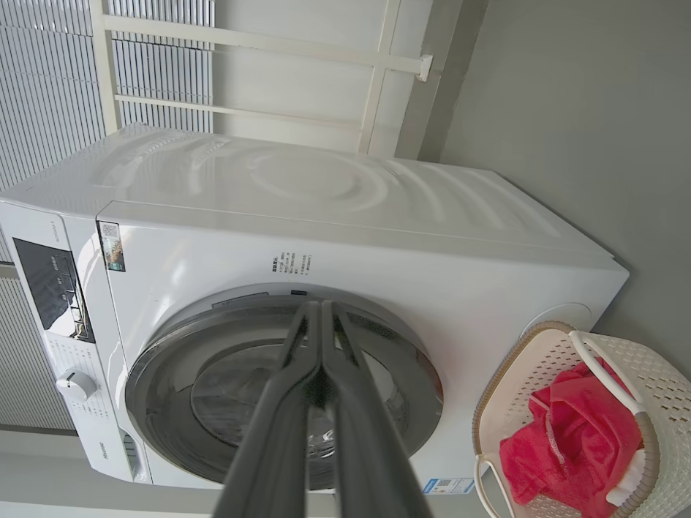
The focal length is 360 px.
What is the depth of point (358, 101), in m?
1.119
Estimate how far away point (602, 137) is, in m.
0.512
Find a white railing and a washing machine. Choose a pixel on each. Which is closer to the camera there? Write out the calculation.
White railing: at (379, 59), depth ≈ 100.6 cm
Washing machine: at (184, 231), depth ≈ 40.0 cm
Depths: 40.0 < 100.6
Closer to the camera: washing machine
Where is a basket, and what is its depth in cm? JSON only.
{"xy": [685, 431], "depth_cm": 30.7}
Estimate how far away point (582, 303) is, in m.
0.462
